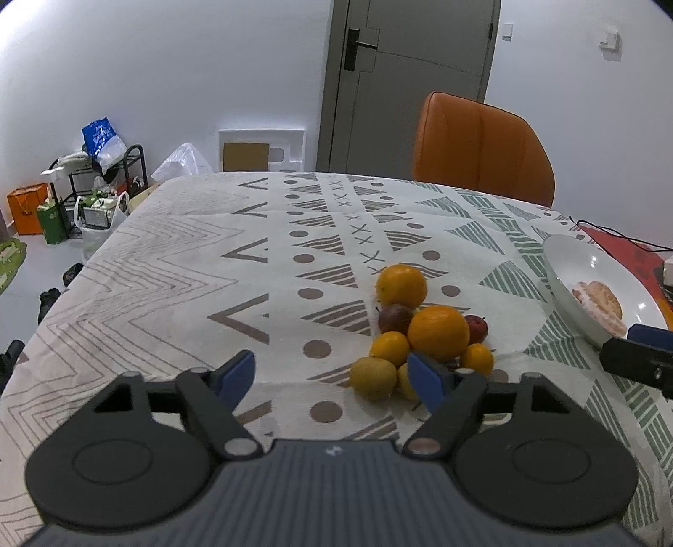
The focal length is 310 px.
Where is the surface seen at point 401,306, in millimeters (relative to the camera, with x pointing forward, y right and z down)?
(211, 46, 18)

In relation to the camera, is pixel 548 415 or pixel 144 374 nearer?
pixel 548 415

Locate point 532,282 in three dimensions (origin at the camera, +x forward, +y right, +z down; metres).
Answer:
(0.286, 0.212, 0.001)

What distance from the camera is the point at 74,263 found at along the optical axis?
51.36 inches

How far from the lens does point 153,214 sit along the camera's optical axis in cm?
32.3

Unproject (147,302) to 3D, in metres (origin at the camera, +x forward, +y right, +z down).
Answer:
(0.212, -0.144, 0.017)

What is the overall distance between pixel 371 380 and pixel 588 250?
36.1cm

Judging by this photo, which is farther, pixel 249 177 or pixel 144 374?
pixel 249 177

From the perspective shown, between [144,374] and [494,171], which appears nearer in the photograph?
[144,374]

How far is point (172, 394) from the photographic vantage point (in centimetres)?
8.4

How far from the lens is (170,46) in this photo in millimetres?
1093

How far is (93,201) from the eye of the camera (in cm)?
121.2

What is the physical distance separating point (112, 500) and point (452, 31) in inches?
74.07

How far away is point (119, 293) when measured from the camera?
0.216 metres

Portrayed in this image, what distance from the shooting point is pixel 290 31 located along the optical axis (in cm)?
115.2

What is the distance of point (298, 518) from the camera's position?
40mm

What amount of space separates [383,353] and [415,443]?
0.421 feet

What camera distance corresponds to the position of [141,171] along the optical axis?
1.471 m

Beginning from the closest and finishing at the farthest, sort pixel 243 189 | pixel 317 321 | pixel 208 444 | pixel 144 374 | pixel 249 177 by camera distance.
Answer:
pixel 208 444, pixel 144 374, pixel 317 321, pixel 243 189, pixel 249 177

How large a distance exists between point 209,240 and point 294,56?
142.6 cm

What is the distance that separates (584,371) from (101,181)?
6.427 ft

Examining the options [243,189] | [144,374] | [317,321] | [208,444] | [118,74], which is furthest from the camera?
[118,74]

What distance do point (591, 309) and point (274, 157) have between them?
158.2 centimetres
